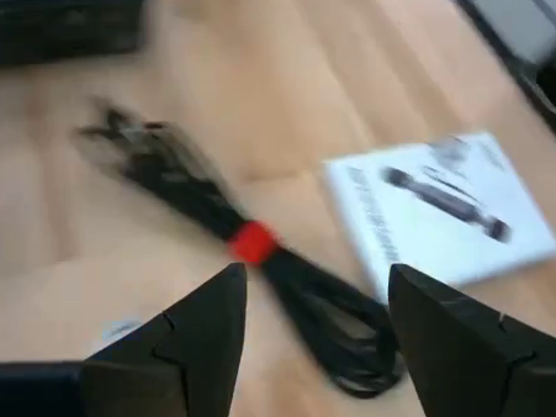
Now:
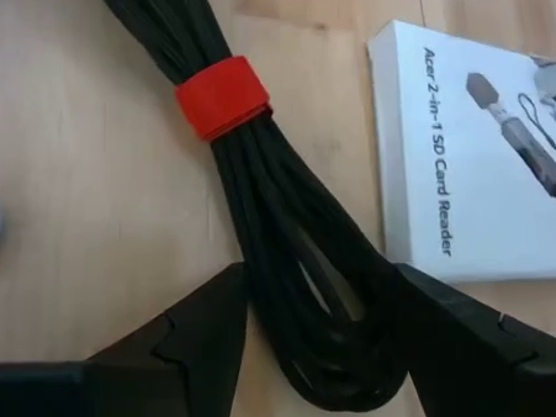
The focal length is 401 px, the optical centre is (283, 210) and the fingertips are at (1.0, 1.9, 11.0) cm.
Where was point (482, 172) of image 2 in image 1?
[412, 224]
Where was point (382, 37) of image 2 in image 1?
[325, 171]
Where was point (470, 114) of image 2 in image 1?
[392, 194]
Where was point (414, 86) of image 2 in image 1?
[351, 192]
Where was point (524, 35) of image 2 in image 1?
[431, 126]
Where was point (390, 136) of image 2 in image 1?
[348, 226]
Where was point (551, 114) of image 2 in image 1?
[453, 171]
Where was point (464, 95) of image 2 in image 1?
[385, 185]
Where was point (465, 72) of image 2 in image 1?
[381, 171]
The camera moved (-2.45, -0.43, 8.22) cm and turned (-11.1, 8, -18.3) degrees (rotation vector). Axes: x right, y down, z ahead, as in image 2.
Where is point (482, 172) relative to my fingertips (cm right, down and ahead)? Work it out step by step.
Match in image 1: (412, 224)
Lens distortion: small
Without the rotation = (412, 224) rotated by (11.1, -8, 18.3) degrees = (355, 178)
Shift in x = 355 - 482 = -127 px
Pixels from centre = 355 - 283 = 72 px
Depth = (focal length * move right - pixels from centre * move ahead) / shift = (401 * (-2.45) - 72 * 8.22) / (-127) = (-982.45 - 591.84) / (-127) = -1574.29 / (-127) = 12.4 cm
Right of the camera = (x - centre x) * depth / focal length = (482 - 283) * 12.4 / 401 = 6.2 cm
Down from the camera = (y - centre y) * depth / focal length = (172 - 210) * 12.4 / 401 = -1.2 cm
From the fingertips = (right, down, depth) - fingertips = (6.2, -1.2, 12.4) - (1.0, 1.9, 11.0) = (5.2, -3.1, 1.4) cm
Between the fingers? no
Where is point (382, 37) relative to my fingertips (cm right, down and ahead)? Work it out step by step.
Match in image 1: (325, 171)
Lens distortion: small
Without the rotation = (325, 171) rotated by (11.1, -8, 18.3) degrees = (293, 99)
Shift in x = 293 - 382 = -89 px
Pixels from centre = 293 - 283 = 10 px
Depth = (focal length * move right - pixels from centre * move ahead) / shift = (401 * (-2.45) - 10 * 8.22) / (-89) = (-982.45 - 82.2) / (-89) = -1064.65 / (-89) = 12.0 cm
Right of the camera = (x - centre x) * depth / focal length = (382 - 283) * 12.0 / 401 = 3.0 cm
Down from the camera = (y - centre y) * depth / focal length = (37 - 210) * 12.0 / 401 = -5.2 cm
From the fingertips = (right, down, depth) - fingertips = (3.0, -5.2, 12.0) - (1.0, 1.9, 11.0) = (2.0, -7.1, 1.0) cm
Between the fingers? no
